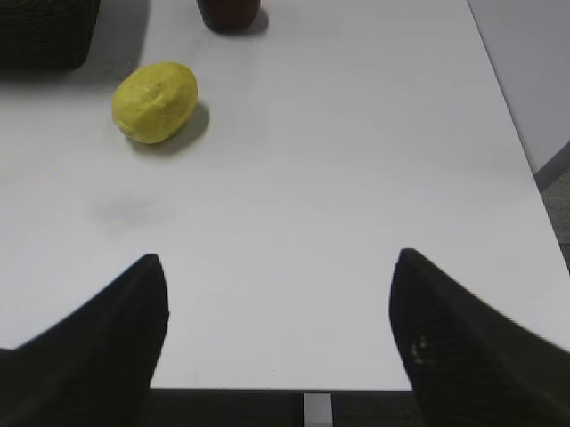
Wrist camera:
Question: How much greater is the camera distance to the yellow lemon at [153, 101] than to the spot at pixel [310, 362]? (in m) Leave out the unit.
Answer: 0.092

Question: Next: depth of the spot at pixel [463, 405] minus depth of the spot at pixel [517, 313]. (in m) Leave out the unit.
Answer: -0.268

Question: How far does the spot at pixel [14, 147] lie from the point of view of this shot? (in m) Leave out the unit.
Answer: 0.455

